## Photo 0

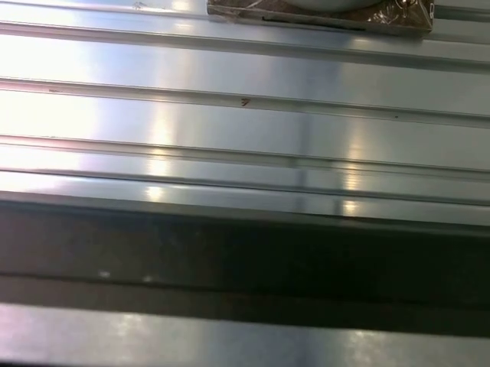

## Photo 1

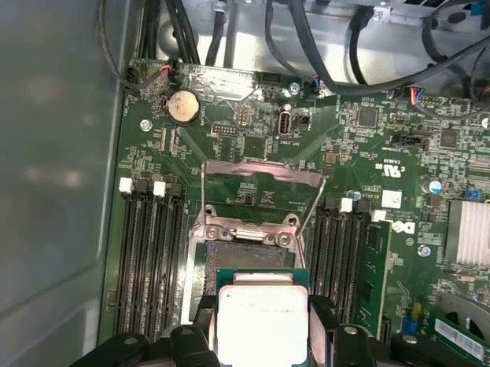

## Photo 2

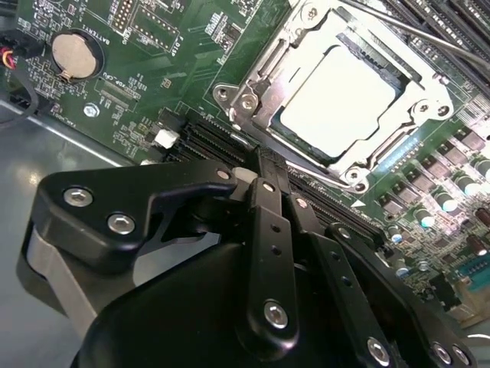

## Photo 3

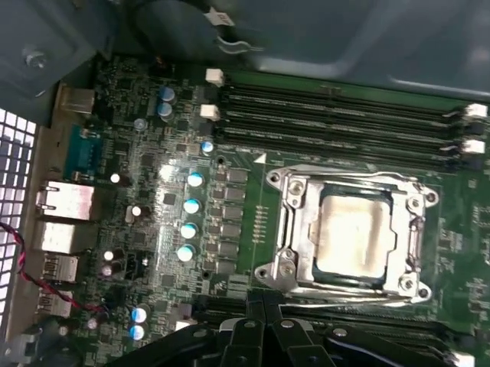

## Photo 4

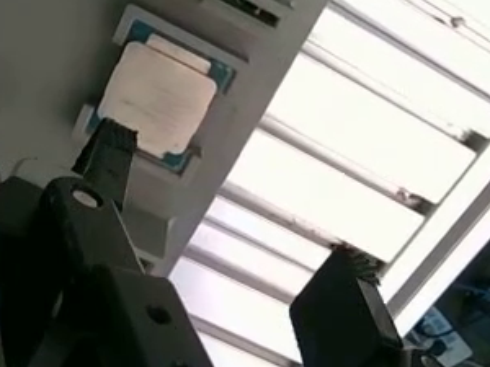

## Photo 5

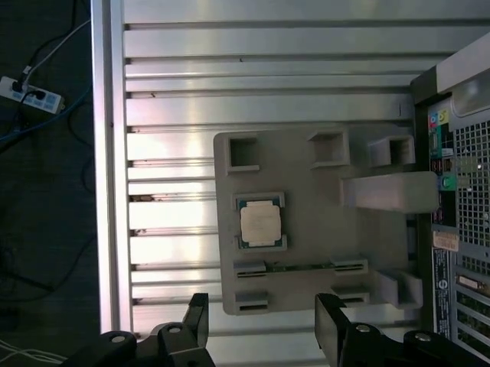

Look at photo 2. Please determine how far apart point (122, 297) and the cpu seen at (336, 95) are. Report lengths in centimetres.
~12.3 centimetres

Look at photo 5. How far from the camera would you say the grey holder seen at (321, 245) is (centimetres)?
It's about 34.6 centimetres away.

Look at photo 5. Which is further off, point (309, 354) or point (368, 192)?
Looks like point (309, 354).

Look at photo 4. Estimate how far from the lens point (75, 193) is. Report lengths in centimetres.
It's 11.4 centimetres away.

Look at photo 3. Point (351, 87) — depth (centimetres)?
Estimated at 18.5 centimetres.

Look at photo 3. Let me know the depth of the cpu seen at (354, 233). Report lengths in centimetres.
Looks like 17.2 centimetres.

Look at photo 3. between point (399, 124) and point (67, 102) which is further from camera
point (399, 124)

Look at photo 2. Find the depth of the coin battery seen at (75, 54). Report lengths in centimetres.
The depth is 13.9 centimetres.

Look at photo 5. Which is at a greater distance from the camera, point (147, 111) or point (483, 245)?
Point (147, 111) is deeper.

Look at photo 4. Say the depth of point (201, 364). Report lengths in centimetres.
8.1 centimetres.

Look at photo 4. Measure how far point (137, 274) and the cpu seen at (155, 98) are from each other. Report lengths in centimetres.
Straight line: 19.6 centimetres.

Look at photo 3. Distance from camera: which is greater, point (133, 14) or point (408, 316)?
The farther one is point (408, 316).

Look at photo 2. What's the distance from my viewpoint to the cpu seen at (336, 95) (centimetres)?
It's 14.2 centimetres away.

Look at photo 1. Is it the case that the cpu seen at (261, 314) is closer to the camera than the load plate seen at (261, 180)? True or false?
true

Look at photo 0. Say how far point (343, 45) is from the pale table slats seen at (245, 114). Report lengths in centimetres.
roughly 8.9 centimetres

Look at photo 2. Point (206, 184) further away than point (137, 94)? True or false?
false

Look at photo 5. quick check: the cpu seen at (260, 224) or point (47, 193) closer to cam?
The cpu seen at (260, 224) sits closer.

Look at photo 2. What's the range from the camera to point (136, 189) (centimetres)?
Approximately 8.6 centimetres.

